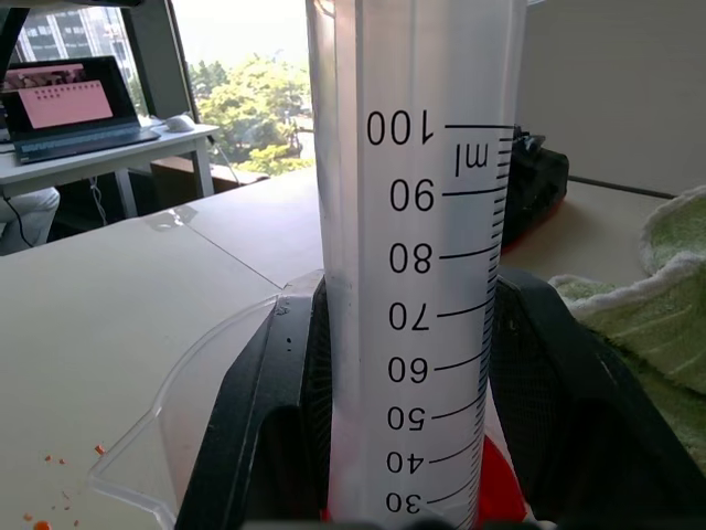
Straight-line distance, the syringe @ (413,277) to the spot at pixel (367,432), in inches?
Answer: I get 1.2 inches.
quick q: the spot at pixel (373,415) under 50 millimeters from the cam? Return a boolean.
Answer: false
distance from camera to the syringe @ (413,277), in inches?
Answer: It's 2.7 inches away.
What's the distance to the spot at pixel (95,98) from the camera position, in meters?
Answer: Maybe 0.940 meters.
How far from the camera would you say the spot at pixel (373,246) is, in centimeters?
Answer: Approximately 6.9 centimeters.
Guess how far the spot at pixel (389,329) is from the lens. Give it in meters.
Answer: Estimated at 0.072 meters.
